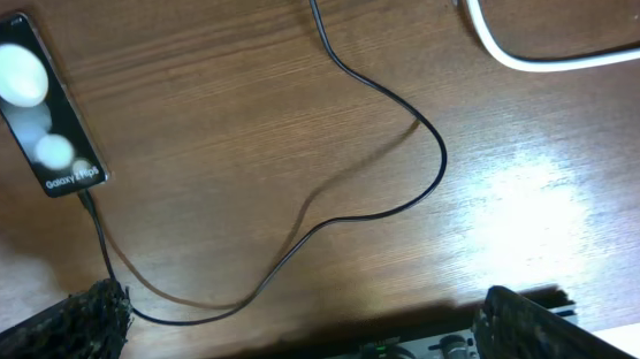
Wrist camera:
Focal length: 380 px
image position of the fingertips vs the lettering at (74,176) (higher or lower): lower
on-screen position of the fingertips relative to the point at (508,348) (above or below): above
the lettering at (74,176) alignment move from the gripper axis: left by 9.2 inches; down by 3.6 inches
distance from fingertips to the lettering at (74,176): 14.1 inches
